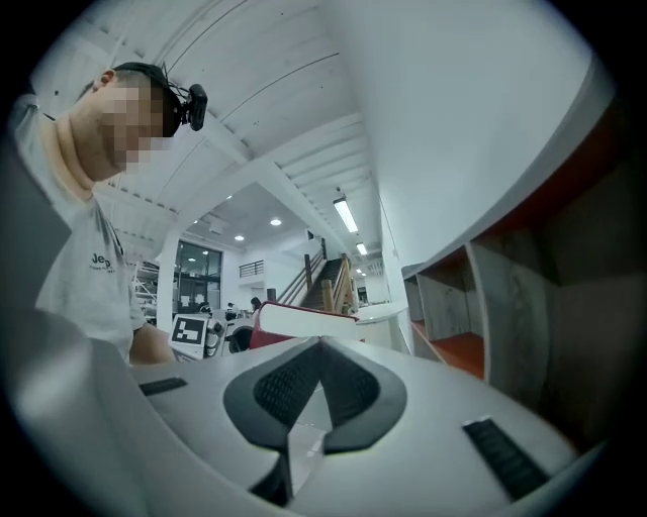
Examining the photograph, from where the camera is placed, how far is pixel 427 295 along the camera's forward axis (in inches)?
14.46

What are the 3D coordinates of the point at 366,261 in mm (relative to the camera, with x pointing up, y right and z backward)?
(-167, 1622, -5659)

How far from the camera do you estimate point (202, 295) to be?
634.4cm

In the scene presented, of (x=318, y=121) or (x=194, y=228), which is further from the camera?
(x=194, y=228)

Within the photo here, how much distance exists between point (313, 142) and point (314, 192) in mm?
828

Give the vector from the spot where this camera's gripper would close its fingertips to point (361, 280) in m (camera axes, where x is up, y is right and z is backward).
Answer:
(-1.135, 1.897, -7.364)

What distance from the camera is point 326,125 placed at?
1076 mm

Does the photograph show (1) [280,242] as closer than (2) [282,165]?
No

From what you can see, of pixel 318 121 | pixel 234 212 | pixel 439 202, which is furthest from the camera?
pixel 234 212

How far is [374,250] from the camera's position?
475.5 centimetres

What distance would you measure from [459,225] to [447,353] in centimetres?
32.1

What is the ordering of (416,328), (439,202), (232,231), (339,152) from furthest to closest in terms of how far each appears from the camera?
(232,231) > (339,152) > (416,328) > (439,202)

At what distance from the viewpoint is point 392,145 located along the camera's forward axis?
2.179 ft

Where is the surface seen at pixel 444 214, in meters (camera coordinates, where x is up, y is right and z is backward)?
(0.133, 0.380, -0.398)

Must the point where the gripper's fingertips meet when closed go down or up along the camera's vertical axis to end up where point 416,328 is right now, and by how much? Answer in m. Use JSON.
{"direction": "down", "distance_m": 0.222}

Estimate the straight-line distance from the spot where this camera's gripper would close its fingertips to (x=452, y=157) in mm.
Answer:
452

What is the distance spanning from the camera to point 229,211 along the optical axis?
5558mm

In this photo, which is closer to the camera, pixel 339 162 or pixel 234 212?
pixel 339 162

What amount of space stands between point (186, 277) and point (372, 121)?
858.7cm

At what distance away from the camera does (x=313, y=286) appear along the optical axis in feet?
16.211

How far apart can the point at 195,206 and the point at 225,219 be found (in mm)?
5068

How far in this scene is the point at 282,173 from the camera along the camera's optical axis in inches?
69.01

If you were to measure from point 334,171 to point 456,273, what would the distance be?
192.8 cm

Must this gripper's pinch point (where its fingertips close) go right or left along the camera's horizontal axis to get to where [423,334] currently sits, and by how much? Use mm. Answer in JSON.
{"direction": "right", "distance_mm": 322}

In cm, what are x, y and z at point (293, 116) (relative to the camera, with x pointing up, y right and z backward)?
(129.6, -27.8, -109.8)

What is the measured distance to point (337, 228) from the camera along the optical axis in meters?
3.478

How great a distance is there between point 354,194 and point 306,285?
3332 millimetres
